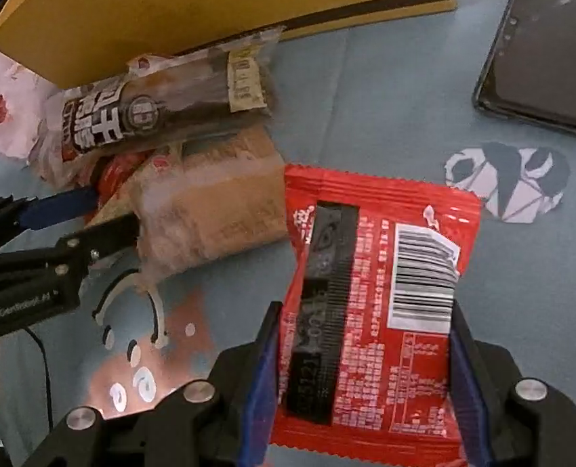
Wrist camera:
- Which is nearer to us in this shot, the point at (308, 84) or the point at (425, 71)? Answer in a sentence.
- Of the point at (308, 84) and the point at (425, 71), the lower depth value goes to the point at (425, 71).
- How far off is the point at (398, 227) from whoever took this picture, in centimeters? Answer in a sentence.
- The point at (398, 227) lies at roughly 10.9cm from the camera.
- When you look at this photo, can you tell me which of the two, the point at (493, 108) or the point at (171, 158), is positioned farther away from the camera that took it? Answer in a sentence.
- Measured from the camera, the farther of the point at (493, 108) and the point at (171, 158) is the point at (171, 158).
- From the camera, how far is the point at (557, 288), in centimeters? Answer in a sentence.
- The distance from the camera to the point at (557, 288) is 12.6cm.
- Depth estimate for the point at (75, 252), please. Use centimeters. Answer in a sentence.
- The z-distance from the camera to the point at (75, 252) is 18.1cm.
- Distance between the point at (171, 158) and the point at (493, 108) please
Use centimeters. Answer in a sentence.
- The distance of the point at (171, 158) from the point at (493, 108) is about 16.5cm.
